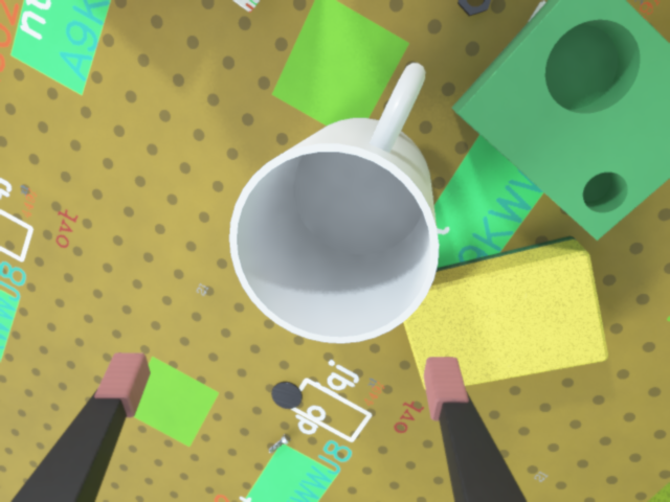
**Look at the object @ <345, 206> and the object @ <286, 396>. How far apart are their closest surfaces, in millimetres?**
111

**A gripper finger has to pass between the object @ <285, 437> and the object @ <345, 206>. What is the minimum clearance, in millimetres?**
156

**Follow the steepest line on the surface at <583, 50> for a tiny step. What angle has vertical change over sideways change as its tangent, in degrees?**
0

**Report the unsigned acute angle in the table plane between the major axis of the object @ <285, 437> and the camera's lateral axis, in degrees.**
46

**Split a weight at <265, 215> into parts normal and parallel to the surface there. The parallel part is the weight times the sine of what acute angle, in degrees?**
90

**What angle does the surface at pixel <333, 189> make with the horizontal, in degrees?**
0

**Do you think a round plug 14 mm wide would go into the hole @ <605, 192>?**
yes

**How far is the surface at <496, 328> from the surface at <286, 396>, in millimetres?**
166

